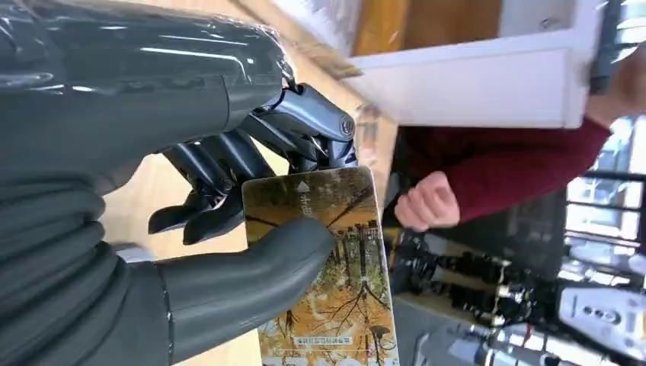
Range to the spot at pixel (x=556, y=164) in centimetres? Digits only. 52.8
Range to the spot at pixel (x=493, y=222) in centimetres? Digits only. 82.2
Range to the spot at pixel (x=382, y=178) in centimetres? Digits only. 50.3
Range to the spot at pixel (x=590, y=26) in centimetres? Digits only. 22.9
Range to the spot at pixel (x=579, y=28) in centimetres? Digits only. 23.3
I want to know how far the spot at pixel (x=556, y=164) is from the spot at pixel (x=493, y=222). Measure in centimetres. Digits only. 32.4
